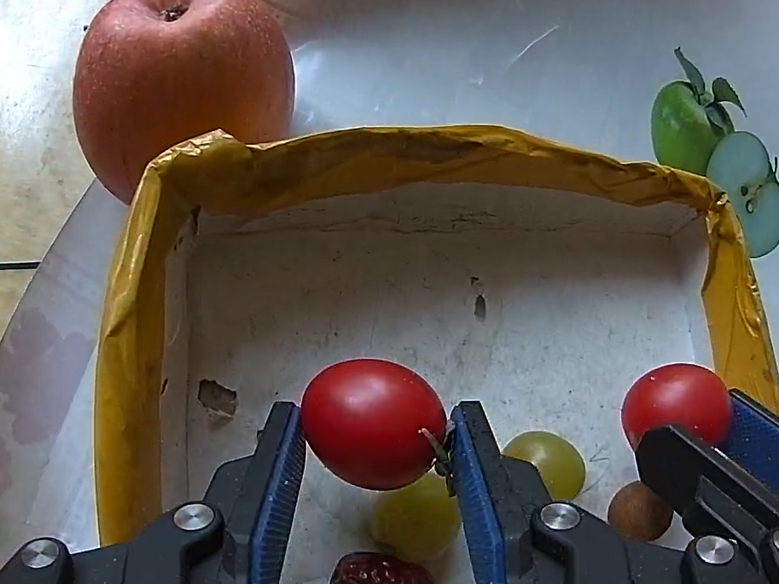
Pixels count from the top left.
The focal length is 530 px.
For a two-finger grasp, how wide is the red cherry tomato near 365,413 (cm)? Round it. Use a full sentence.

The red cherry tomato near 365,413 measures 3 cm across.

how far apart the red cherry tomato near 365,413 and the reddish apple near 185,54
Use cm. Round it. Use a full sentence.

A string stretched from the red cherry tomato near 365,413 to the reddish apple near 185,54 would measure 9 cm.

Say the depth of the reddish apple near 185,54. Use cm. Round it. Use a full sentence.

Looking through the camera, the reddish apple near 185,54 is about 12 cm away.

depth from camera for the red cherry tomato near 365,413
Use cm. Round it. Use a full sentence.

The estimated depth of the red cherry tomato near 365,413 from the camera is 11 cm.

